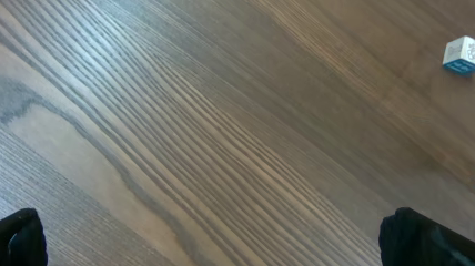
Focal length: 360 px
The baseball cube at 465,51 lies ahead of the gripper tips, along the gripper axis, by 33 cm.
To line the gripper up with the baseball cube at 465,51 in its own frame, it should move 29 cm to the right and 6 cm down.
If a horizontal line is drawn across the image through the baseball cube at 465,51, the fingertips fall below it.
